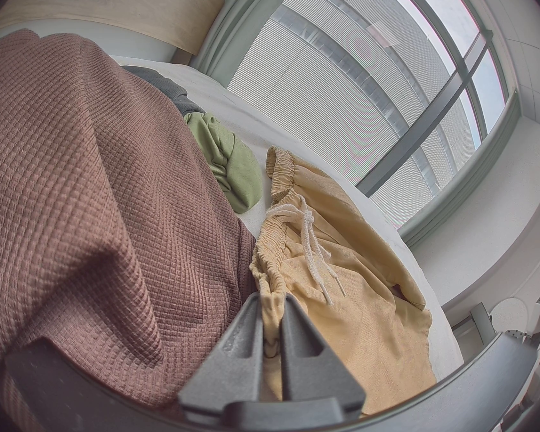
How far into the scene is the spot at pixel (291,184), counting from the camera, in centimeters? 21.9 cm
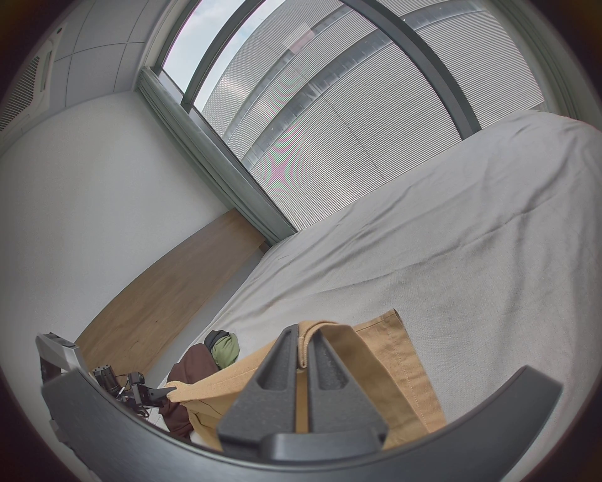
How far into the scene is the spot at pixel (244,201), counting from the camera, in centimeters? 120.2 cm
